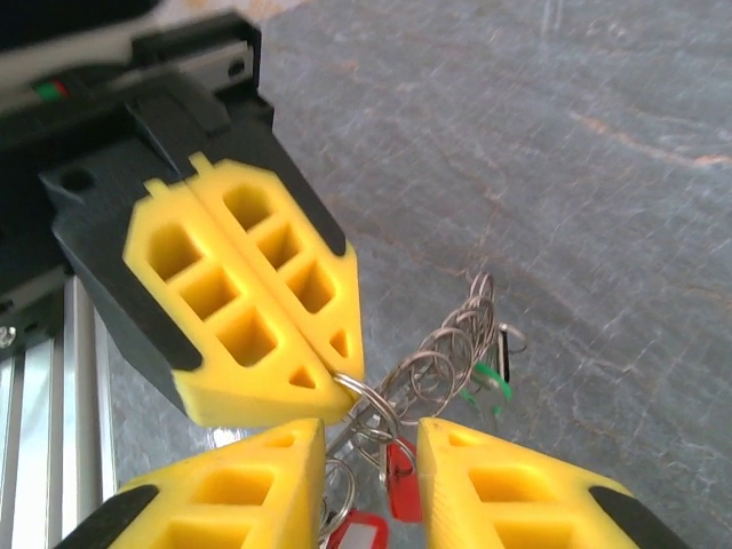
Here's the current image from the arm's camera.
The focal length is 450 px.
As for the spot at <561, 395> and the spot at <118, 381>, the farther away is the spot at <118, 381>.
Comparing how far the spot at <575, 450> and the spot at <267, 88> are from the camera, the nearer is the spot at <575, 450>.
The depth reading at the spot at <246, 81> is 13.5 centimetres.
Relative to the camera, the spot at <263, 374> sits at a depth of 9.2 centimetres.
